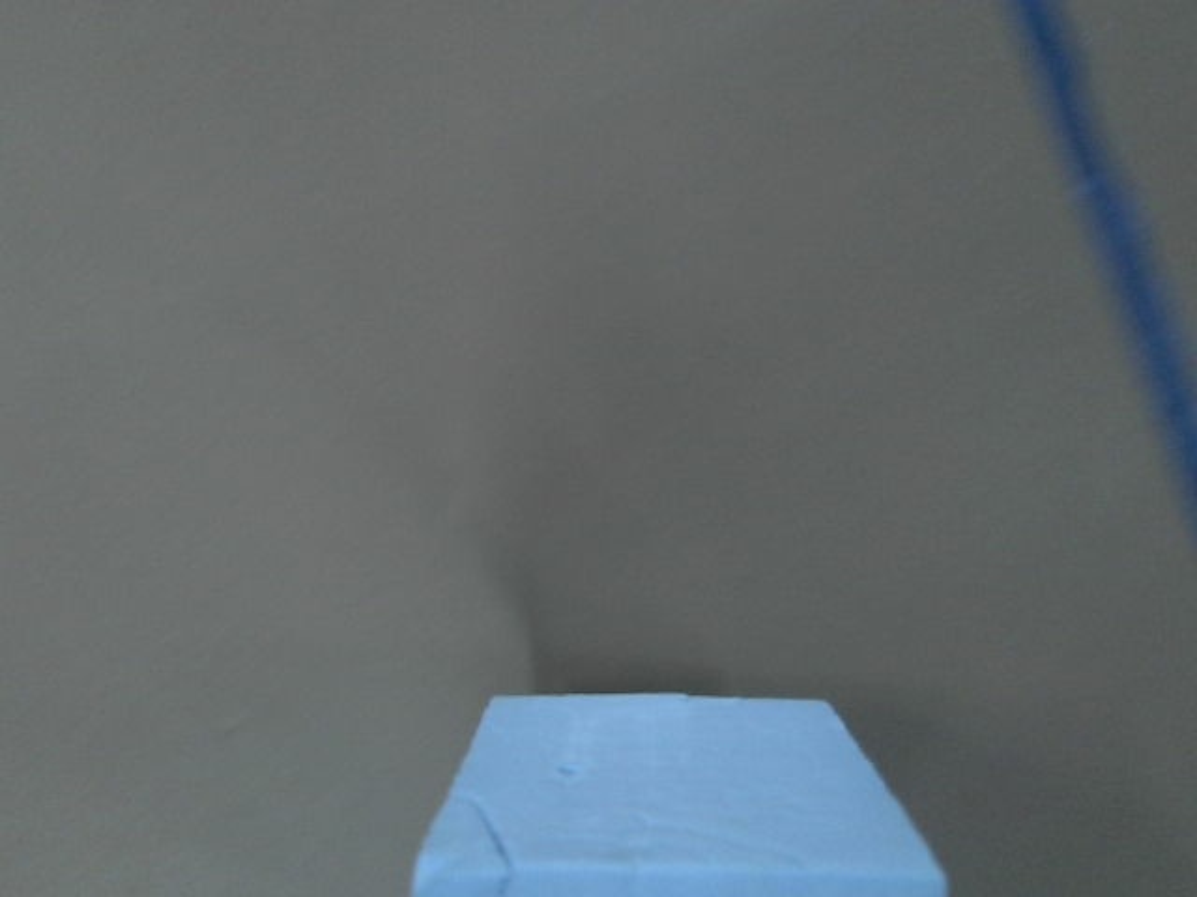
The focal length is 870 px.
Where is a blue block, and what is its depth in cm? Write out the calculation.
Location: (588, 795)
Edges: (449, 796), (893, 796)
Size in the image = 893 - 449 = 444 px
True size: about 5.8 cm
Distance from the camera = focal length * true size / size in the image = 870 * 5.8 / 444 = 11.4 cm
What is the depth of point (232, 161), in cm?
17.5
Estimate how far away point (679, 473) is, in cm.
18.2
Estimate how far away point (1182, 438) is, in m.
0.188
